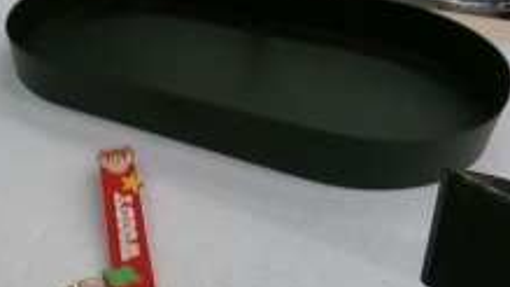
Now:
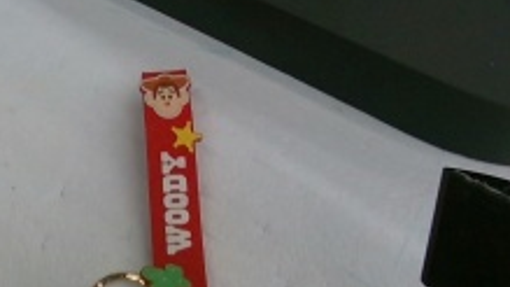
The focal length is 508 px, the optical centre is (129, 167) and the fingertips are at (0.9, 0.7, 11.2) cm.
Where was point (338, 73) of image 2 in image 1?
[240, 138]
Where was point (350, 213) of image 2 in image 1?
[262, 229]
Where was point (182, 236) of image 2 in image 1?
[133, 248]
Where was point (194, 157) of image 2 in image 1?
[138, 197]
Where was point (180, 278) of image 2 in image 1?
[132, 275]
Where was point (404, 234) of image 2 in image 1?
[304, 239]
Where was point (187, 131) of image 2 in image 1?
[132, 179]
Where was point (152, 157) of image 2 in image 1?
[107, 197]
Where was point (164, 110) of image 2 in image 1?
[114, 169]
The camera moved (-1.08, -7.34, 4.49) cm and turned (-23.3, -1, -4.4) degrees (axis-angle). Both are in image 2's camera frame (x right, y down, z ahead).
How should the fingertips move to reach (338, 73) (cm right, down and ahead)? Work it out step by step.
Match in image 1: (240, 138)
Lens distortion: small
With the camera's turn undone = (240, 138) rotated by (23.3, 1, 4.4) degrees = (273, -77)
Shift in y = -77 - 73 = -150 px
Pixels from centre = -77 - 167 = -244 px
Depth = (focal length * move down - pixels from centre * move ahead) / shift = (508 * (-7.34) - (-244) * 4.49) / (-150) = (-3728.72 - (-1095.56)) / (-150) = -2633.16 / (-150) = 17.6 cm
Right of the camera = (x - centre x) * depth / focal length = (338 - 129) * 17.6 / 508 = 7.2 cm
Down from the camera = (y - centre y) * depth / focal length = (73 - 167) * 17.6 / 508 = -3.3 cm
Offset = (right, down, depth) - fingertips = (7.2, -3.3, 17.6) - (0.9, 0.7, 11.2) = (6.3, -4.0, 6.4) cm
Would closing now pinch that exact spot? no
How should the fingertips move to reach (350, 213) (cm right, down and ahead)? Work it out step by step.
Match in image 1: (262, 229)
Lens distortion: small
With the camera's turn undone = (262, 229) rotated by (23.3, 1, 4.4) degrees = (279, 29)
Shift in y = 29 - 213 = -184 px
Pixels from centre = 29 - 167 = -138 px
Depth = (focal length * move down - pixels from centre * move ahead) / shift = (508 * (-7.34) - (-138) * 4.49) / (-184) = (-3728.72 - (-619.62)) / (-184) = -3109.1 / (-184) = 16.9 cm
Right of the camera = (x - centre x) * depth / focal length = (350 - 129) * 16.9 / 508 = 7.4 cm
Down from the camera = (y - centre y) * depth / focal length = (213 - 167) * 16.9 / 508 = 1.5 cm
Offset = (right, down, depth) - fingertips = (7.4, 1.5, 16.9) - (0.9, 0.7, 11.2) = (6.5, 0.8, 5.7) cm
Would closing now pinch that exact spot? no
